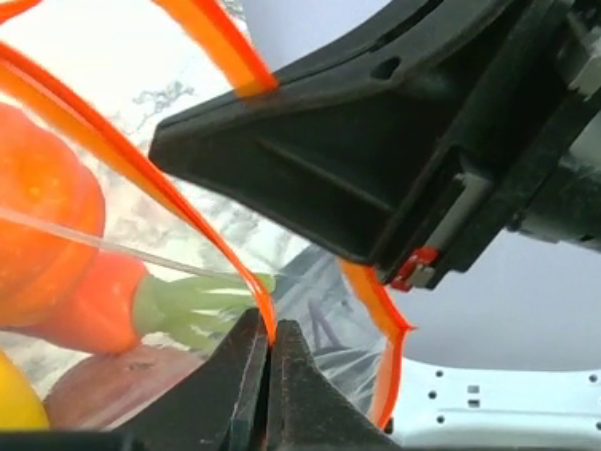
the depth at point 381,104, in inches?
7.1 in
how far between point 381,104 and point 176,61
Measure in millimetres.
427 mm
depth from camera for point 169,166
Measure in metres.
0.200 m
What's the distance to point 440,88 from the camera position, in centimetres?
17.3 cm
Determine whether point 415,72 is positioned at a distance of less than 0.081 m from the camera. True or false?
false
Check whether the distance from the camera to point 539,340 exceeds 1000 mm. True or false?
false
